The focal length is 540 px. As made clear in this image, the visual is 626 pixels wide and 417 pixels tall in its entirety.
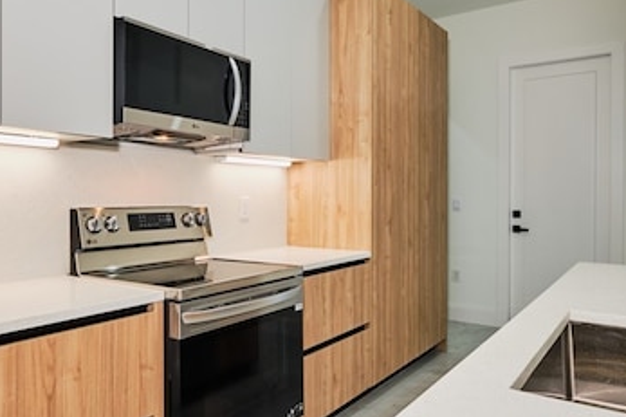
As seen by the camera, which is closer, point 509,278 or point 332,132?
point 332,132

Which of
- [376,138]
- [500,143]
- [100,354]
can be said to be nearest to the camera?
[100,354]

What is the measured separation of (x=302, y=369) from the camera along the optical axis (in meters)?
2.44

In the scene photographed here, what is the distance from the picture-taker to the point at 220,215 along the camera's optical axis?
109 inches

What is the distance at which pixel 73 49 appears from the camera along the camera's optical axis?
1722 millimetres

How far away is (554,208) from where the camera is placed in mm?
4459

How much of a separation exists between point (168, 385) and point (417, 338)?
2254 mm

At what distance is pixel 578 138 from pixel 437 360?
6.76 feet

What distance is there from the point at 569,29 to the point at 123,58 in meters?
3.72

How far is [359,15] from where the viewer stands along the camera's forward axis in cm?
306

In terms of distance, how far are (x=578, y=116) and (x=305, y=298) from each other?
301 cm

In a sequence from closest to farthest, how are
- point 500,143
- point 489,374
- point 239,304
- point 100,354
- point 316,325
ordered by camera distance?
point 489,374
point 100,354
point 239,304
point 316,325
point 500,143

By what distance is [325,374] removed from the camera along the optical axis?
106 inches

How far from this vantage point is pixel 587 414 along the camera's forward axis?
2.56 feet

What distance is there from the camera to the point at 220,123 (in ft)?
7.44

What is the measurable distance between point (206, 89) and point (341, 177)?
1.17 m

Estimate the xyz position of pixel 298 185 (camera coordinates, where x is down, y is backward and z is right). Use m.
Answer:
(-0.15, -3.28, -0.10)

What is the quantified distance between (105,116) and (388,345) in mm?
2188

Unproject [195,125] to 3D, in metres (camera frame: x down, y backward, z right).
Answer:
(-0.34, -2.13, -0.48)

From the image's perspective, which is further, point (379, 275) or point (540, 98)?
point (540, 98)

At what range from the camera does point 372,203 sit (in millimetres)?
3065

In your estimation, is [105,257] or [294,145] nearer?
[105,257]

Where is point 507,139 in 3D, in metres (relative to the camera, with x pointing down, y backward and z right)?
(-0.59, -4.58, 1.61)
